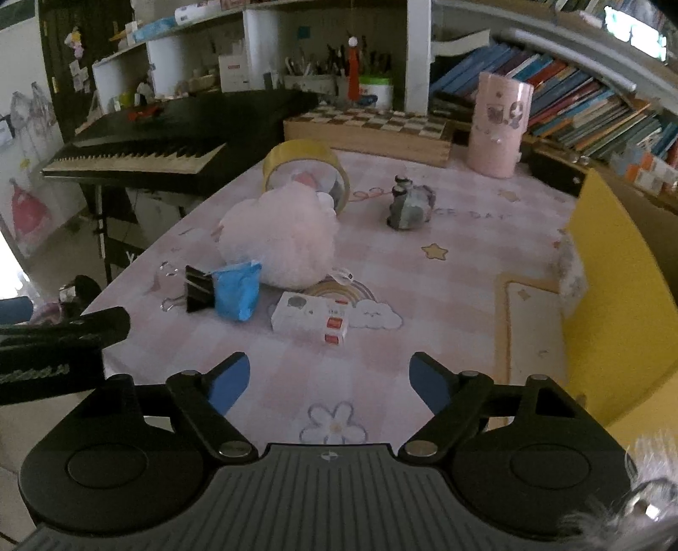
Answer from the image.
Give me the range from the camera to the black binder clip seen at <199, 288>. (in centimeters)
roughly 25.0 cm
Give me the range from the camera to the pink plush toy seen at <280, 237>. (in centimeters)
roughly 21.7 cm
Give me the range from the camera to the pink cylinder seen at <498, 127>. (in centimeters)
roughly 37.3 cm
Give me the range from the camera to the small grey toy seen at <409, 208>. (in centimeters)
roughly 29.7 cm
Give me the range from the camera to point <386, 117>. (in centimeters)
roughly 49.5 cm
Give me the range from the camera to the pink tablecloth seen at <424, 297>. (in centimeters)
roughly 25.2 cm
